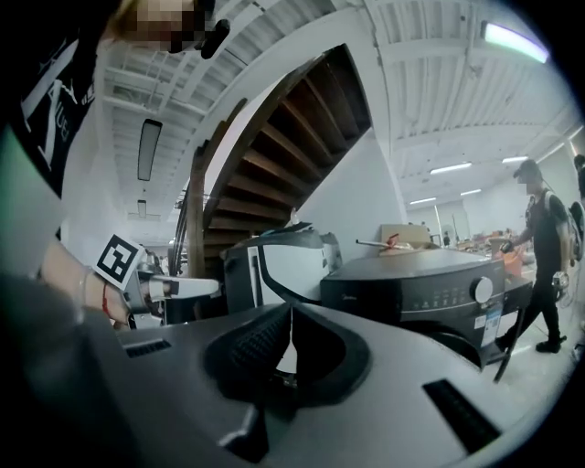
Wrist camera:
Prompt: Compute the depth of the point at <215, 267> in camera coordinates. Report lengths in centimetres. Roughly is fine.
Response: about 180 cm

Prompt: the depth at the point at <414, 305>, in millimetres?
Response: about 267 mm

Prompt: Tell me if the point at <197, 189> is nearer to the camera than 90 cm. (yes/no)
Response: no

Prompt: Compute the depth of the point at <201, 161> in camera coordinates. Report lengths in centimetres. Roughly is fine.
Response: about 137 cm

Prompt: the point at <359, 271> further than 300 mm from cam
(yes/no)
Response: yes

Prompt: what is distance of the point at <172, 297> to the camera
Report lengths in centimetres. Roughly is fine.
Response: about 14 cm

